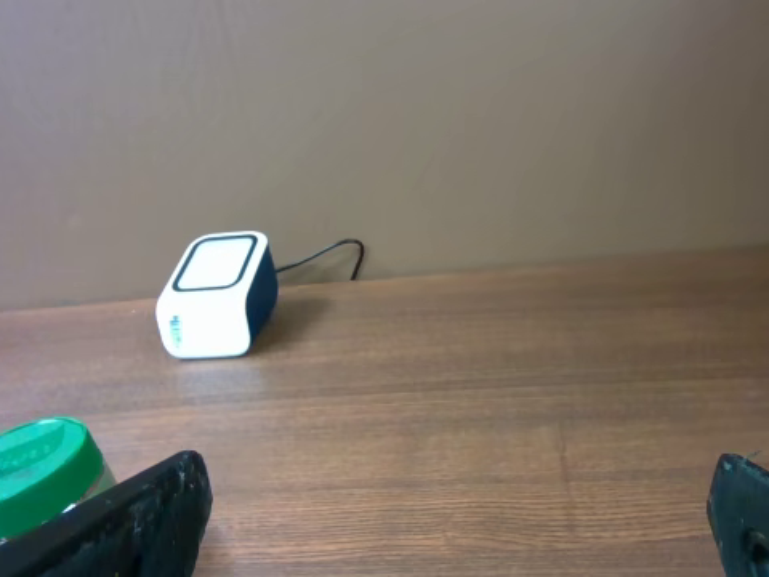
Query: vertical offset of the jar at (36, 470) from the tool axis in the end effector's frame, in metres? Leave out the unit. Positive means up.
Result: -0.117
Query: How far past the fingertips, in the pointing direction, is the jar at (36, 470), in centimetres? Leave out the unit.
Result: 12.0
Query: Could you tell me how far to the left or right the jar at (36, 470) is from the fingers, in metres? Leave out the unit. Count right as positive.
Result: -0.210
